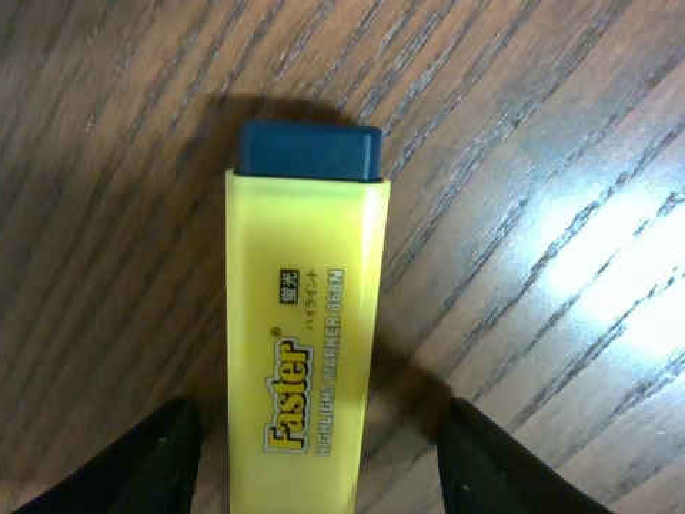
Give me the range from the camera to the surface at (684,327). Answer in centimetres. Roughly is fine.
Approximately 9 centimetres

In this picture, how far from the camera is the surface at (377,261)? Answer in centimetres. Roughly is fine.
Approximately 7 centimetres

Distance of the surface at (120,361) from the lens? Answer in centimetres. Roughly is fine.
Approximately 9 centimetres

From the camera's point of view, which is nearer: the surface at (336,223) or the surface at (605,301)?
The surface at (336,223)

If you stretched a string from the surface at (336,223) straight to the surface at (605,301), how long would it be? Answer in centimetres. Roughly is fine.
Approximately 6 centimetres

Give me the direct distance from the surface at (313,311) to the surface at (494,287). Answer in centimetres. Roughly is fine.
Approximately 4 centimetres

